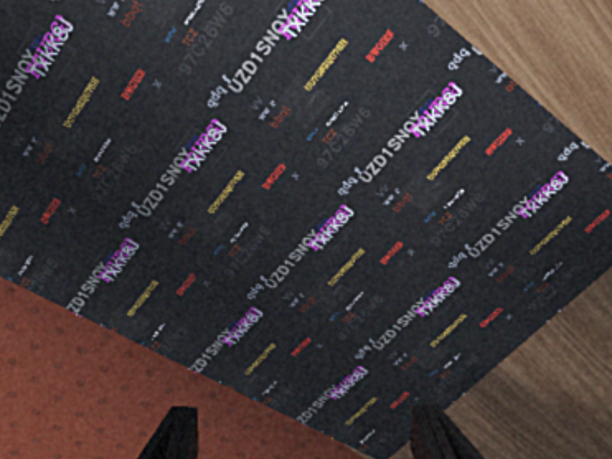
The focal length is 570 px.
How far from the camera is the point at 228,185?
0.628ft

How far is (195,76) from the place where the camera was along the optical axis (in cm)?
17.1

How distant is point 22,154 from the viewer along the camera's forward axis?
178 mm

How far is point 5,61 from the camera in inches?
6.40

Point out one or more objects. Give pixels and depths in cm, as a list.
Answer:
- book (243, 137): 18.3 cm

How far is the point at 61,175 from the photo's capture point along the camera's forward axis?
18.3 cm

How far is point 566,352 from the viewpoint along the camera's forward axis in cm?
26.1
